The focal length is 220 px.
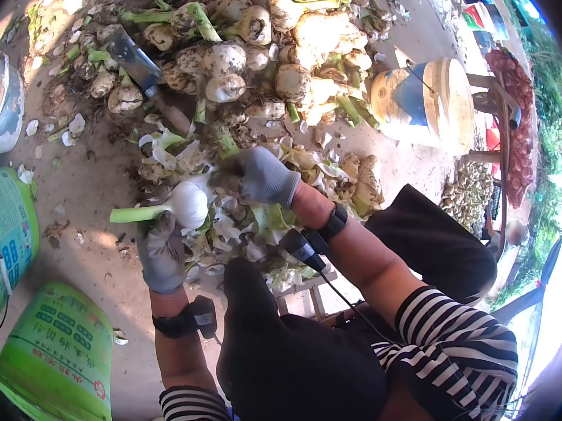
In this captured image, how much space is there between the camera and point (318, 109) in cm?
39.0

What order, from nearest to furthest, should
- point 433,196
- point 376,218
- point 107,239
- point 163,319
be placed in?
1. point 163,319
2. point 107,239
3. point 376,218
4. point 433,196

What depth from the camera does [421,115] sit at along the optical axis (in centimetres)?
40.0

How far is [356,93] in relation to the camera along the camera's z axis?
1.173 ft

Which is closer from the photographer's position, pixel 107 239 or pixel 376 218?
pixel 107 239

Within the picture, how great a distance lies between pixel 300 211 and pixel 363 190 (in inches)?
12.56

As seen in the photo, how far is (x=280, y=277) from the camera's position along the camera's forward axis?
1.713ft

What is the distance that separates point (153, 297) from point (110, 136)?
30.4 cm

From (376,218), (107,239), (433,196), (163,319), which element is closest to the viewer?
(163,319)

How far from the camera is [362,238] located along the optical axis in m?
0.28

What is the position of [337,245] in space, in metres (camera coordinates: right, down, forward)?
(0.079, 0.050, 0.293)

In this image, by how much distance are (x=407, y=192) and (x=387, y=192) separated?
0.682 ft

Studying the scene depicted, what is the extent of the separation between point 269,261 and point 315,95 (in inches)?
14.33

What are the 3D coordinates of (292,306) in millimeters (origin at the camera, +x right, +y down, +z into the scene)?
(38, 300, 631)

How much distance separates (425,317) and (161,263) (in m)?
0.32

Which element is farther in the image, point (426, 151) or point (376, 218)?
point (426, 151)

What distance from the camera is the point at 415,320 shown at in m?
0.19

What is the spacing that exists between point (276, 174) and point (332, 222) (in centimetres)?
9.9

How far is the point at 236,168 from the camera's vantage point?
0.904 feet

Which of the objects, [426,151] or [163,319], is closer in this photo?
[163,319]

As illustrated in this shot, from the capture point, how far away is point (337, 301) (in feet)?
2.43

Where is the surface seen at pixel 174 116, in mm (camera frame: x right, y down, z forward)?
(-183, -163, 317)

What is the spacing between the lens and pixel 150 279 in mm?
242
